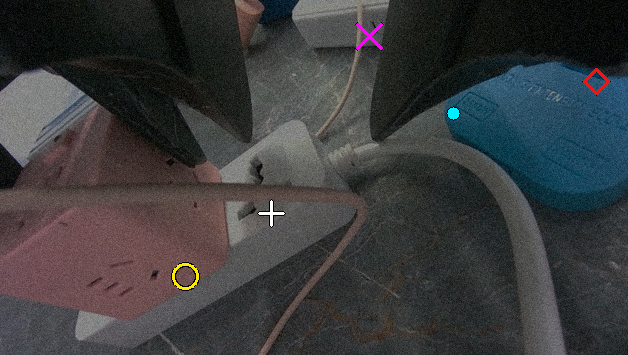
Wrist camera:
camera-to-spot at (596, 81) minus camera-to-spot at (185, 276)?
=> -2.8 cm
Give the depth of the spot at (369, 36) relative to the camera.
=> 19.2 cm
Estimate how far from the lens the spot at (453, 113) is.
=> 12.9 cm
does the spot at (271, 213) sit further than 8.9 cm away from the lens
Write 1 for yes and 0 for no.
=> 1
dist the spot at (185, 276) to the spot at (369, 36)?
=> 16.5 cm
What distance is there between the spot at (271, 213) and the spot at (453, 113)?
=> 8.6 cm
